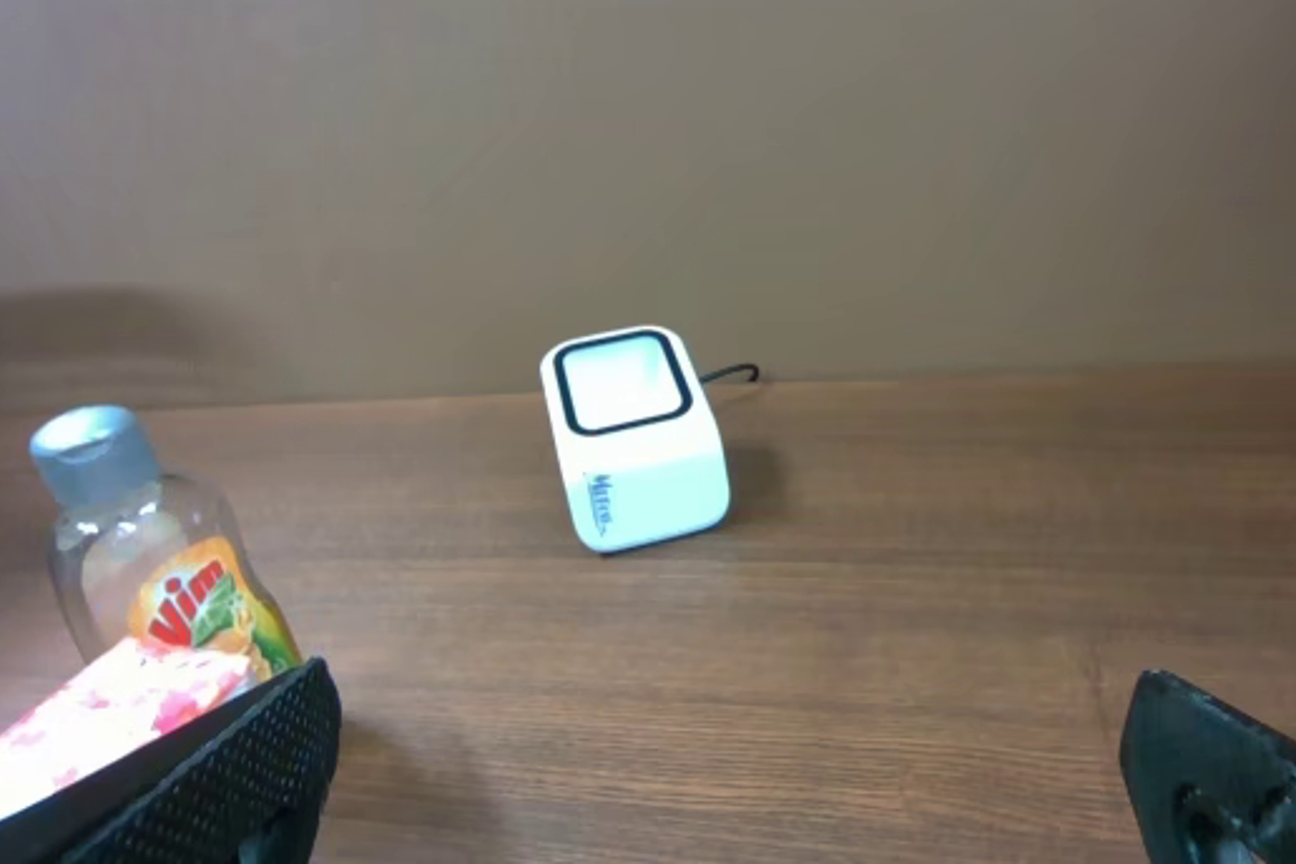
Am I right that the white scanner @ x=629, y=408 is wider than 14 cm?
no
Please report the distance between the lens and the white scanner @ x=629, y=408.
approx. 46.2 cm
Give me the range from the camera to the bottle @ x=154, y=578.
approx. 28.5 cm
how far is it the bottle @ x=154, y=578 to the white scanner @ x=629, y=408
approx. 23.8 cm
